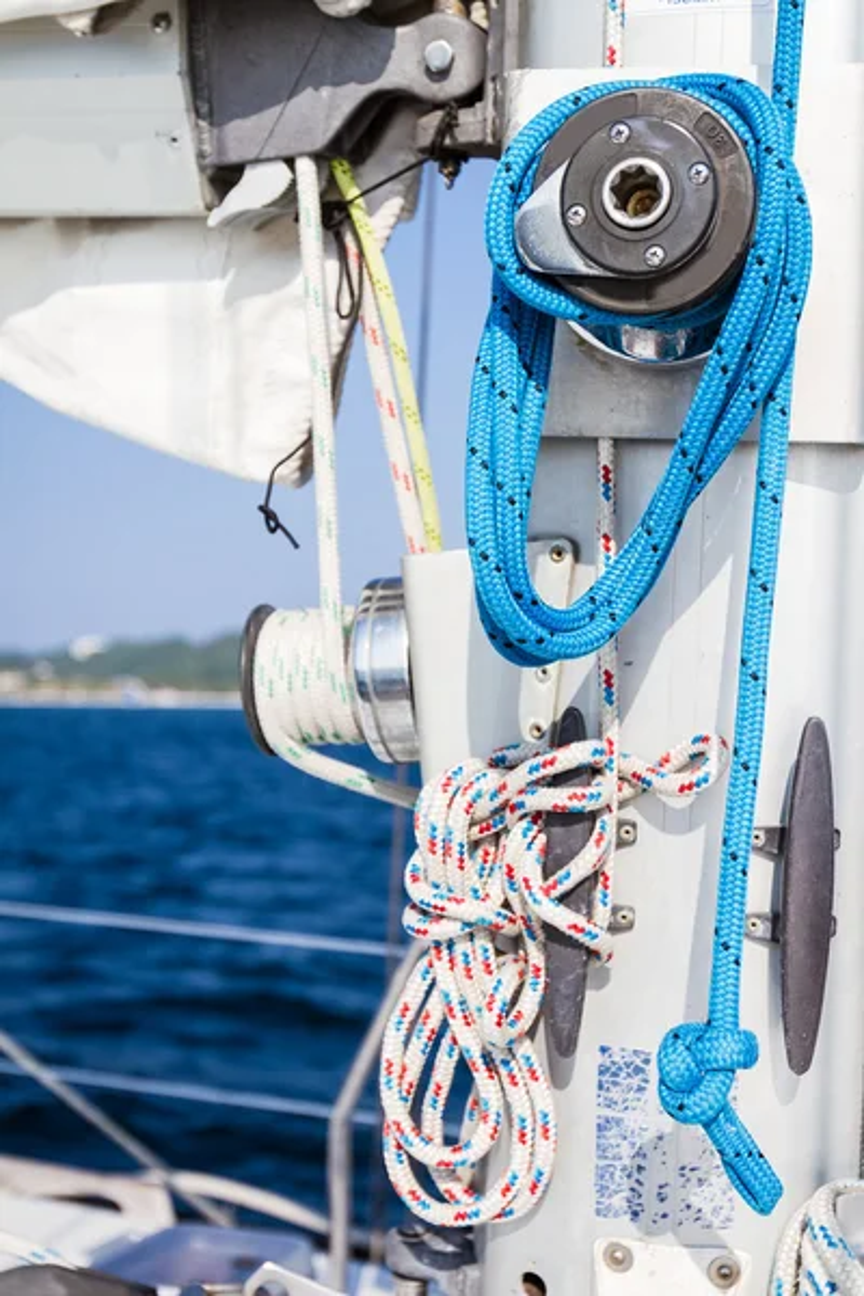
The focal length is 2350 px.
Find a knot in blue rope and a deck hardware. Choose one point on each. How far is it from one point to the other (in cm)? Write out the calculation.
Knot in blue rope: at (711, 1104), depth ≈ 131.3 cm
Deck hardware: at (804, 893), depth ≈ 138.1 cm
Difference in the image plane ≈ 12.8 cm
Depth difference = 138.1 − 131.3 = 6.8 cm
Total distance = √(difference in the image plane² + depth difference²) = √(12.8² + 6.8²) = 14.5 cm
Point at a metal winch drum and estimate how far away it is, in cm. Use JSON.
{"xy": [642, 217], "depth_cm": 127.4}
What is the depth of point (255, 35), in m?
1.54
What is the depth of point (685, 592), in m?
1.40
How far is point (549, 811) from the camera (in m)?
1.40
